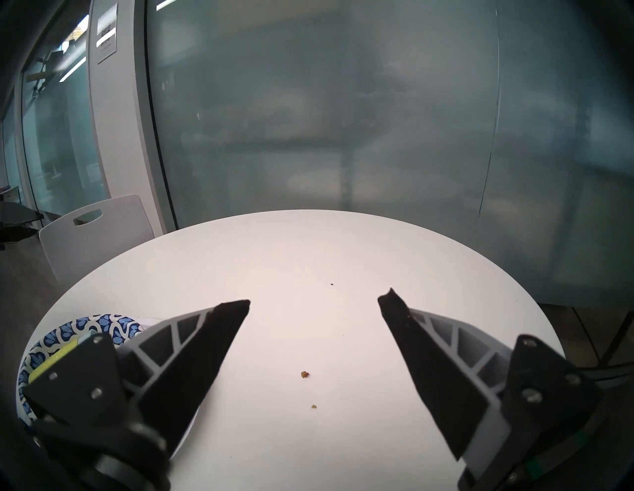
(1) How much is the distance from pixel column 185, row 145 to pixel column 165, row 340, in centimeters?
Solution: ~116.2 cm
(2) How much is the distance from pixel column 217, row 184 to pixel column 351, row 407, in centimeters?
Solution: ~102.6 cm
(3) How much is the distance from pixel column 196, row 356 to pixel column 311, row 312, in centimeters?
Solution: ~30.0 cm
(4) Which one is farther, camera-wise: pixel column 185, row 145 or pixel column 311, row 312?
Solution: Pixel column 185, row 145 lies farther out.
(5) Find the difference in distance from the camera, pixel column 351, row 407 versus pixel column 196, row 356. Answer in centimeters.
Solution: About 15.3 cm further away.
(6) How far is pixel column 165, row 340 from where the picture was taken, in centimeters?
Solution: 7.6 cm from the camera.
(7) Pixel column 316, row 390 further away than pixel column 217, row 184? Answer yes or no.
Solution: No.
